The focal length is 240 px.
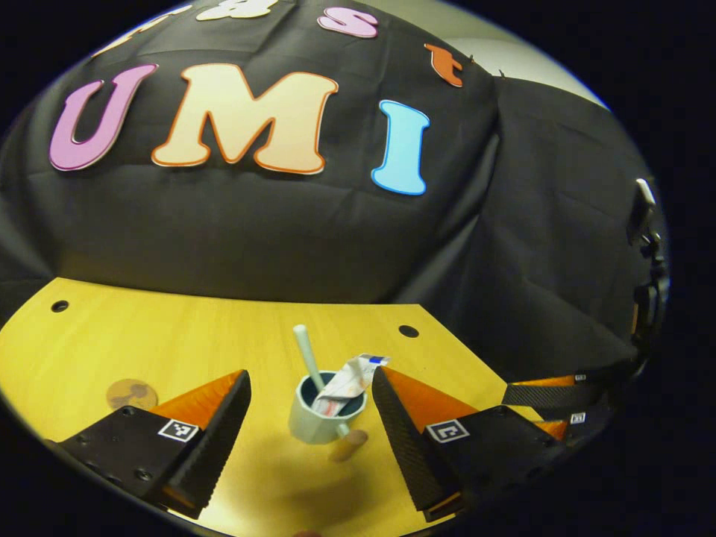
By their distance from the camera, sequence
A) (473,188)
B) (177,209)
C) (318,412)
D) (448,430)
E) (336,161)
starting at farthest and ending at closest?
(473,188) → (336,161) → (177,209) → (318,412) → (448,430)

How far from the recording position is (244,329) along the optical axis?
1.362 ft

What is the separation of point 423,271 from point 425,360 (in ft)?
1.058

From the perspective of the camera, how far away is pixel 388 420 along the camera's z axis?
105mm

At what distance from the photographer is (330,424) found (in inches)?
7.72

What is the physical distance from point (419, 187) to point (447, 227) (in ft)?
0.569

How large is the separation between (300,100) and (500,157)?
0.697m

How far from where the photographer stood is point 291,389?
1.007 ft

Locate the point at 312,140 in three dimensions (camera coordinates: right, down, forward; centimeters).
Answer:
(-8.2, -30.1, 42.2)

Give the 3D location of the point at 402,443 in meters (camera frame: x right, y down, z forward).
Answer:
(0.025, 0.088, 0.078)

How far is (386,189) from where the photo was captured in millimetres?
537

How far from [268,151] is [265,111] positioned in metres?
0.102

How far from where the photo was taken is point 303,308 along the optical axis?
556mm

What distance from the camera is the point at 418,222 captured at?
60.6cm

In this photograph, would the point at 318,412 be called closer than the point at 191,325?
Yes

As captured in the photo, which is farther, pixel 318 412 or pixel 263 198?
pixel 263 198

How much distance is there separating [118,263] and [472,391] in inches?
31.99

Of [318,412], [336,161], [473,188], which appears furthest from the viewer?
[473,188]

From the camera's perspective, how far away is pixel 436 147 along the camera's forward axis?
54.5cm

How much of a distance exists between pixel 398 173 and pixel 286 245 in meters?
0.329

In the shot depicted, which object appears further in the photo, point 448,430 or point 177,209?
point 177,209

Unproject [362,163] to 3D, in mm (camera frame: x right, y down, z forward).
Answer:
(18, -267, 492)

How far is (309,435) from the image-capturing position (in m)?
0.210
